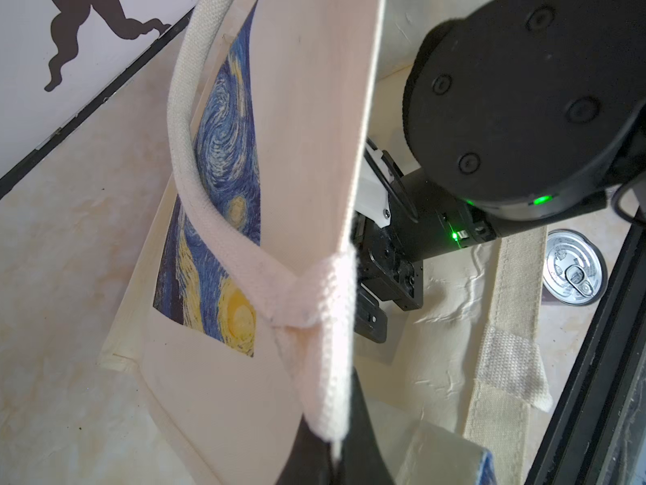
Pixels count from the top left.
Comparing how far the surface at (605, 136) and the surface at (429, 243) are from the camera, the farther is the surface at (429, 243).
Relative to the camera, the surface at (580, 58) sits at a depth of 70 millimetres.
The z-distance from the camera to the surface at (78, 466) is 299 millimetres.
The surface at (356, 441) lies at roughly 66 millimetres from the camera.
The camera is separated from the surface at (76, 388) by 314 millimetres.
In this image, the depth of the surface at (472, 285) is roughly 198 millimetres.
